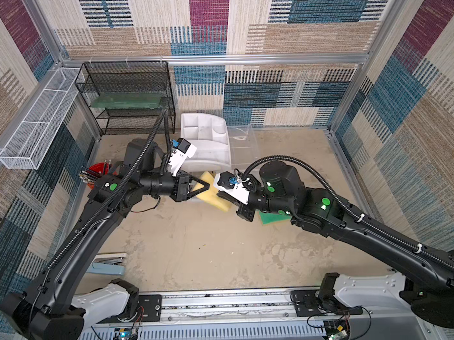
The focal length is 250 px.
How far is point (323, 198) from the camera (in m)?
0.47
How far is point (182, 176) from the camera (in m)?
0.57
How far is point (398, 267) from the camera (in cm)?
43.2
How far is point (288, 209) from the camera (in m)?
0.51
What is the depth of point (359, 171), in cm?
107.8
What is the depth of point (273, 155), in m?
0.49
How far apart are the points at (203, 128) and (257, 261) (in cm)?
51.8
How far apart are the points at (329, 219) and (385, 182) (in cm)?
65.2
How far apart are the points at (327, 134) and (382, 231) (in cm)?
90.4
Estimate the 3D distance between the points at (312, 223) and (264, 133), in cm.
80.4
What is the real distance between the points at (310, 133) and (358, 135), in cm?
21.3
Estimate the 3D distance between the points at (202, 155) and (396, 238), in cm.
58.9
